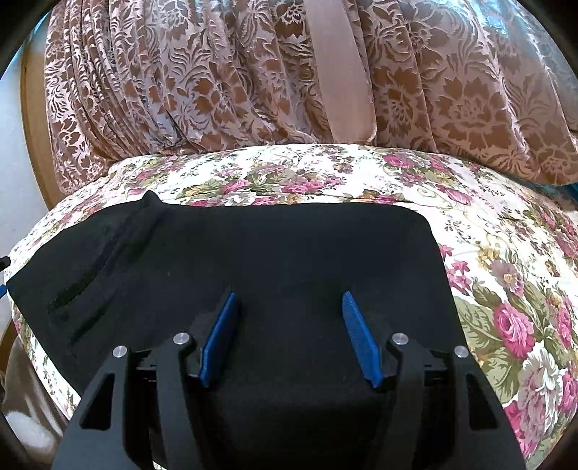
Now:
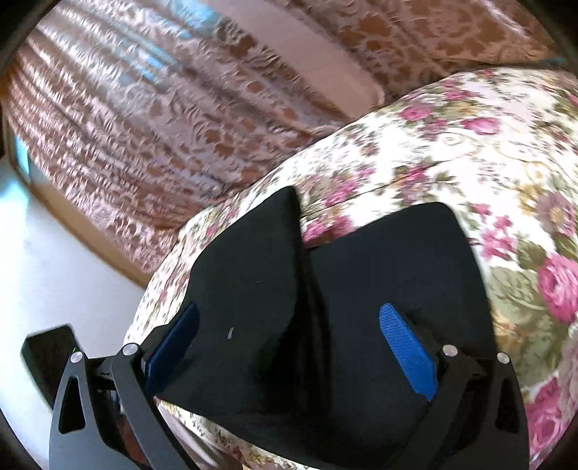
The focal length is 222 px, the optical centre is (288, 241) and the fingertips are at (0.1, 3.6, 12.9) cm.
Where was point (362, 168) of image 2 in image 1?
[330, 177]
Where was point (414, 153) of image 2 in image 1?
[386, 186]
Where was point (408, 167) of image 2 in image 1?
[378, 193]
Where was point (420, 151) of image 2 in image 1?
[393, 187]
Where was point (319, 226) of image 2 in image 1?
[270, 203]
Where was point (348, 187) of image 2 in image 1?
[312, 185]
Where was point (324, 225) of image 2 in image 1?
[277, 203]
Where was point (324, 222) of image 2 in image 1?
[278, 201]
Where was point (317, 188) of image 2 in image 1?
[277, 175]
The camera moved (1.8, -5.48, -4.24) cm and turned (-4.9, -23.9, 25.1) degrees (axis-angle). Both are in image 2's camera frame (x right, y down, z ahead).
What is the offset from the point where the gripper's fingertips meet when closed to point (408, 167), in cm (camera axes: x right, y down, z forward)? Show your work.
In image 1: (378, 193)
Lens distortion: large, but it has little effect on this depth
Without the rotation = (378, 193) rotated by (4.9, 23.9, -25.1) degrees = (470, 85)
Parallax in y = 85 - 167 = -82 px
Pixels from centre = 85 - 241 = -156 px
Depth = (focal length · move down - pixels from centre · move ahead) / parallax = (222 · (-5.48) - (-156) · (-4.24)) / (-82) = (-1216.56 - 661.44) / (-82) = -1878 / (-82) = 22.9 cm
Right of the camera ≈ 14.6 cm
Down from the camera ≈ -9.0 cm
From the fingertips = (right, down, depth) - fingertips = (14.6, -9.0, 22.9) - (0.1, 3.6, 12.9) = (14.5, -12.6, 10.0) cm
Between the fingers? no
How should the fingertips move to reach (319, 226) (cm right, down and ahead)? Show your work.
In image 1: (270, 203)
Lens distortion: small
Without the rotation = (270, 203) rotated by (4.9, 23.9, -25.1) degrees = (343, 173)
Parallax in y = 173 - 226 = -53 px
Pixels from centre = 173 - 241 = -68 px
Depth = (focal length · move down - pixels from centre · move ahead) / parallax = (222 · (-5.48) - (-68) · (-4.24)) / (-53) = (-1216.56 - 288.32) / (-53) = -1504.88 / (-53) = 28.4 cm
Right of the camera = (x - centre x) · depth / focal length = (319 - 288) · 28.4 / 222 = 4.0 cm
Down from the camera = (y - centre y) · depth / focal length = (226 - 241) · 28.4 / 222 = -1.9 cm
From the fingertips = (right, down, depth) - fingertips = (4.0, -1.9, 28.4) - (0.1, 3.6, 12.9) = (3.9, -5.5, 15.5) cm
Between the fingers? no
